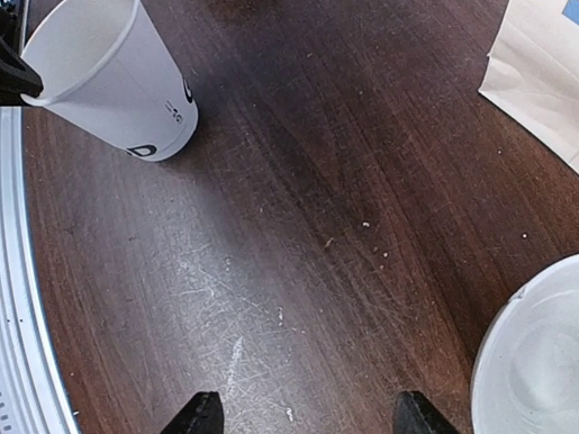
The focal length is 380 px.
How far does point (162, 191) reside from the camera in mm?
270

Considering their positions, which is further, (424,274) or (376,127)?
(376,127)

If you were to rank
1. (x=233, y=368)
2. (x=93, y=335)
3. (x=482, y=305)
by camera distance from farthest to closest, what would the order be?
(x=93, y=335)
(x=233, y=368)
(x=482, y=305)

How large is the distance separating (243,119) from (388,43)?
0.390 ft

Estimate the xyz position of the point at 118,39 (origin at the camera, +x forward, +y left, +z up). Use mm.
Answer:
(154, 81, 83)

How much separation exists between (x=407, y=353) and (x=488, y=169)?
4.76 inches

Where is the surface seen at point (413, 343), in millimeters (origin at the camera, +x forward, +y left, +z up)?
(202, -70, -72)

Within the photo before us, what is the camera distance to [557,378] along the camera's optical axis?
0.162 m

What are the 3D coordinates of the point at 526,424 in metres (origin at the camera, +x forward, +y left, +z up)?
(0.155, -0.126, -0.112)

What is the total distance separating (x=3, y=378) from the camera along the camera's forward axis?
27.8 centimetres

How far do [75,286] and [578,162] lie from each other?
14.72 inches

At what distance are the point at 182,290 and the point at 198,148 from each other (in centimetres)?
10.1

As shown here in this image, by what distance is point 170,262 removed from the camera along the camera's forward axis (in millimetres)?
255

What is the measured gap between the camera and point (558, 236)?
19.0cm

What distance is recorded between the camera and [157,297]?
0.826ft

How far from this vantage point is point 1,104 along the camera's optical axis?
0.155 metres

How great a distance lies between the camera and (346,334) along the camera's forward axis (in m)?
0.213

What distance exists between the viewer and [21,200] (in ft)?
1.049

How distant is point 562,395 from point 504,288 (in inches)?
2.91

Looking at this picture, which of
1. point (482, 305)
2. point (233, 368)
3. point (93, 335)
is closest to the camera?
point (482, 305)

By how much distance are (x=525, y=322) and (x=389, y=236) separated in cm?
9.3

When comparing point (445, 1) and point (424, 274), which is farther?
point (445, 1)

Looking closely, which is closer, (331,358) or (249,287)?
(331,358)
